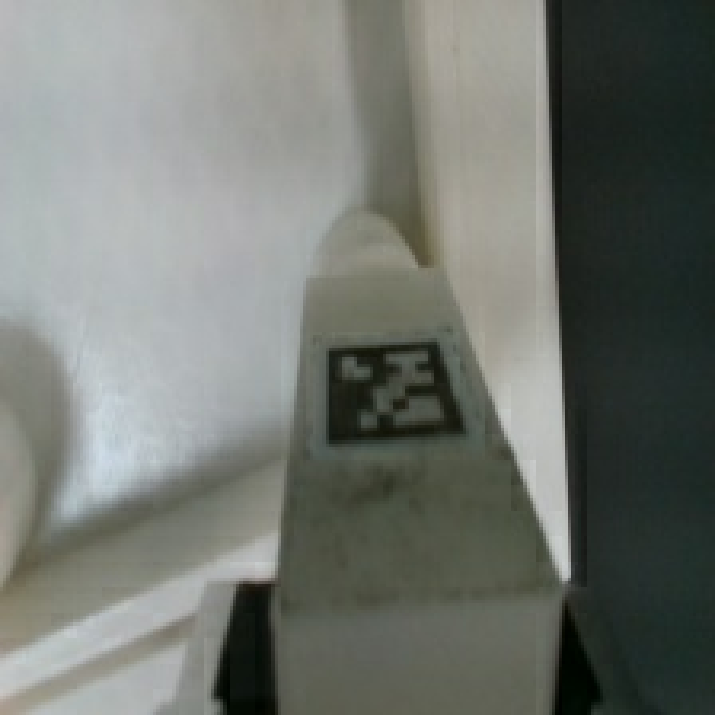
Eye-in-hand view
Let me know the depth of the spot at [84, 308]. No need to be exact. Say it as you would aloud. fourteen centimetres
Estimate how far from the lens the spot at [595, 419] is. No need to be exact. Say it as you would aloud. sixteen centimetres
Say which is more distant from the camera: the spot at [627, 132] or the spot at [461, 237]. the spot at [627, 132]
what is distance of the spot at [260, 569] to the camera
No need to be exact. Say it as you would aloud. thirteen centimetres
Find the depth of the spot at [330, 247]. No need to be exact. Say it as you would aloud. fourteen centimetres
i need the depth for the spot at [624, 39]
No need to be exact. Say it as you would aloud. fourteen centimetres
